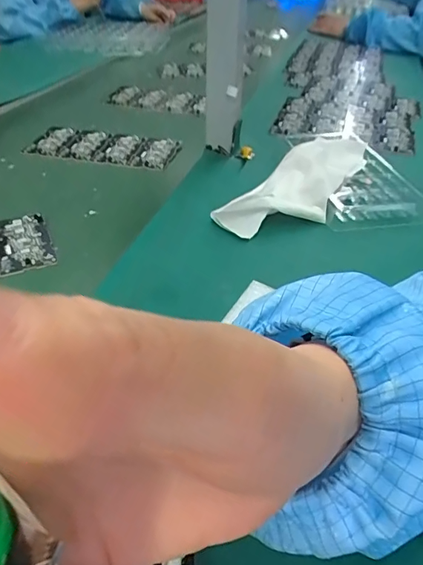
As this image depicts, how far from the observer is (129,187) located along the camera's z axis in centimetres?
70.4

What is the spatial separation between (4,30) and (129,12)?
487 mm

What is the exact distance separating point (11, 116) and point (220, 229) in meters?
0.554

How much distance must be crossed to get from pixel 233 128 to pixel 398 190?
0.234 m

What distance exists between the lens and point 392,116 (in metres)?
0.820

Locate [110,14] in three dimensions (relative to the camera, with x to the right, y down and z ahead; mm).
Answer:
(-384, -1021, 1686)

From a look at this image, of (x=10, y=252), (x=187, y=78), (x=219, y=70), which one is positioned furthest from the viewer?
(x=187, y=78)

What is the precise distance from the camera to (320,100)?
0.863 meters

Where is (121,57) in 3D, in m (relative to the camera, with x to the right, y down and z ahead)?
(-0.239, -0.596, 1.173)

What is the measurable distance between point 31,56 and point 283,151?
0.940 m

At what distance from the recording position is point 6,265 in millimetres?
447

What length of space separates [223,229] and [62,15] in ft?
3.882

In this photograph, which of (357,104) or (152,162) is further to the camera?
(357,104)

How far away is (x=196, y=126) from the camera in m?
0.801

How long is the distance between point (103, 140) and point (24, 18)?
2.987 feet

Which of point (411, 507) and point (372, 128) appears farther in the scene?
point (372, 128)

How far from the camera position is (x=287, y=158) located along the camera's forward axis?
550mm

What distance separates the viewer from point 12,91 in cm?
130.4

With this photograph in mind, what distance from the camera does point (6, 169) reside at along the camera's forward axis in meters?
0.625

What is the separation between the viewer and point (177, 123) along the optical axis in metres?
0.820

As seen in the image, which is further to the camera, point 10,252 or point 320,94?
point 320,94

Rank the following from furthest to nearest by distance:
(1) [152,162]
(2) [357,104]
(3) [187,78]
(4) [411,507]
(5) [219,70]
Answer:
(3) [187,78] → (2) [357,104] → (1) [152,162] → (5) [219,70] → (4) [411,507]

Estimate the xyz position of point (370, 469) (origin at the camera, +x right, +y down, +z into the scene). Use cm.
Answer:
(4.8, 5.6, 13.3)
